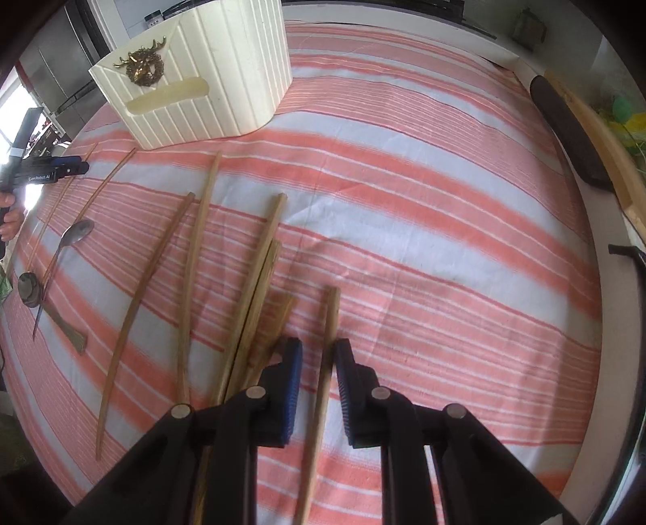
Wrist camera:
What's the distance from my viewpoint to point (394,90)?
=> In camera coordinates, point (394,90) has a depth of 18.6 cm.
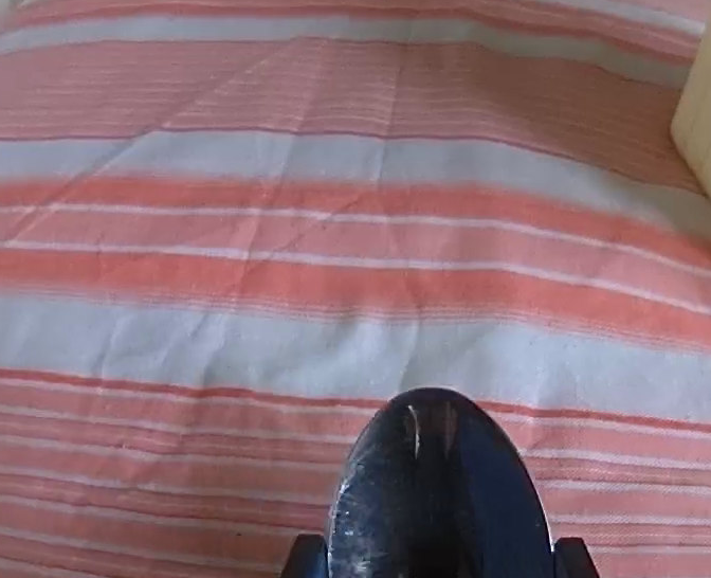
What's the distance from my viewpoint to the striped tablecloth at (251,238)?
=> In camera coordinates, the striped tablecloth at (251,238) has a depth of 19.9 cm.
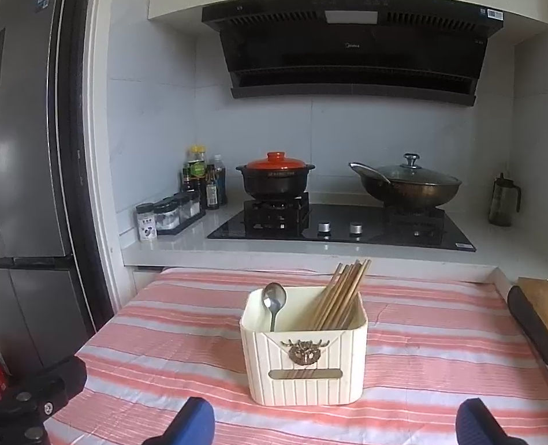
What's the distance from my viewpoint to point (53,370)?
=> In camera coordinates, point (53,370) has a depth of 12.7 cm.
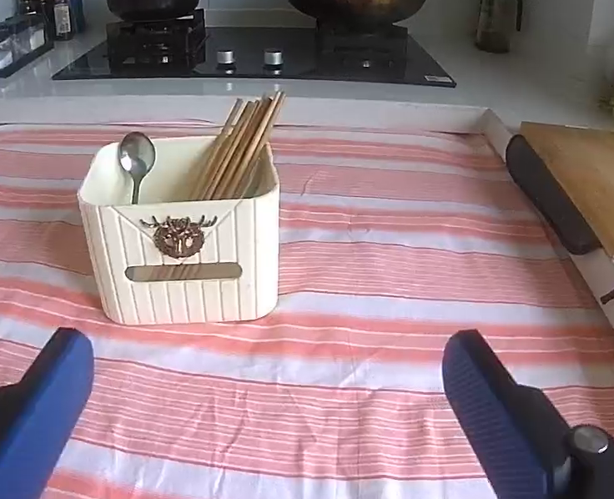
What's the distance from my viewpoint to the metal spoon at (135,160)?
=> In camera coordinates, the metal spoon at (135,160) has a depth of 46.5 cm.
